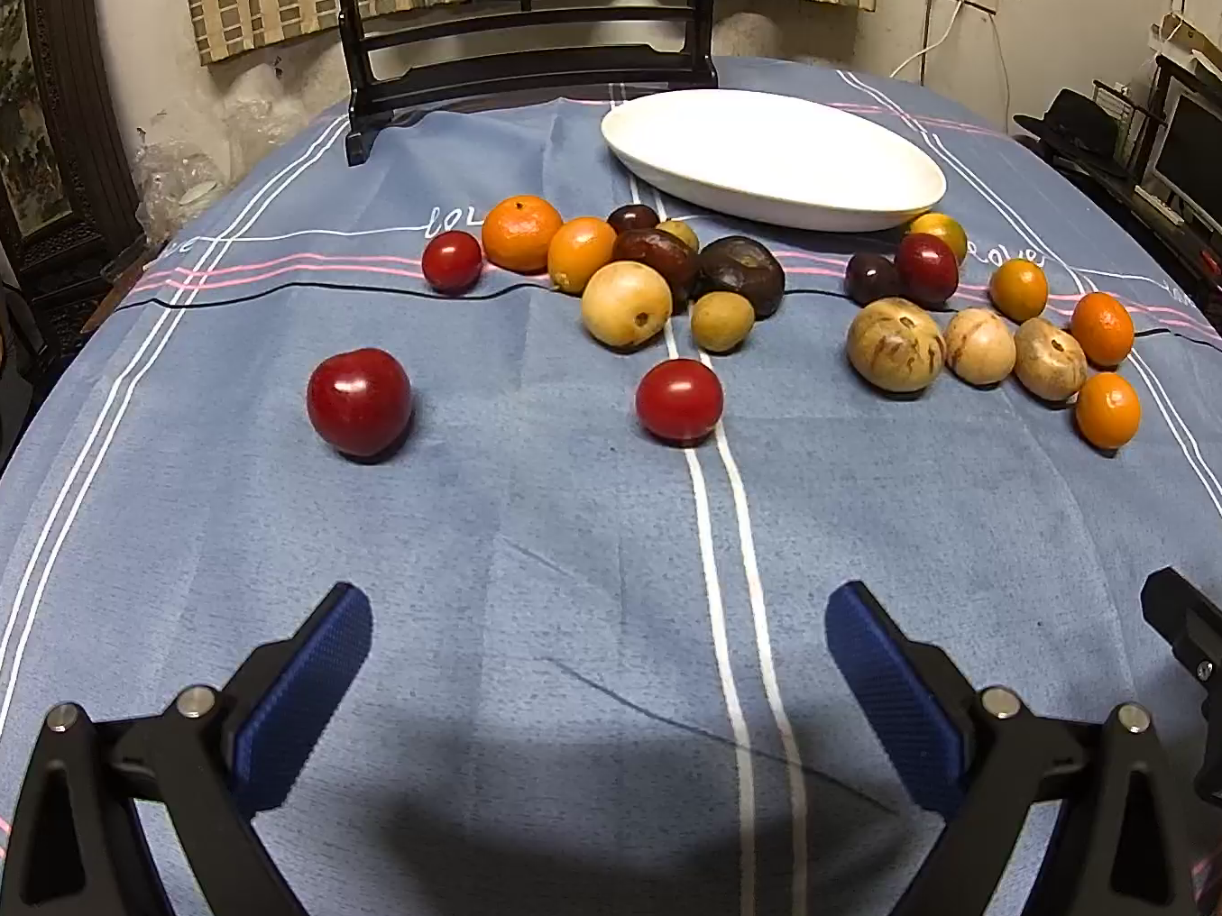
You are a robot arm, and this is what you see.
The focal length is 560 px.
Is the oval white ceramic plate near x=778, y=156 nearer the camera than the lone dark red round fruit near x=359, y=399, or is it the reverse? the lone dark red round fruit
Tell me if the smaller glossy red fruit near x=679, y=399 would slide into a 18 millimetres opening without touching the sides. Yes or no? no
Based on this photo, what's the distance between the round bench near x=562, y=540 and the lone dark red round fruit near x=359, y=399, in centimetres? 8.7 centimetres
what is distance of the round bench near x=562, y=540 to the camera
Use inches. 7.0 inches
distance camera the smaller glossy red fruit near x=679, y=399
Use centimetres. 19.4 centimetres
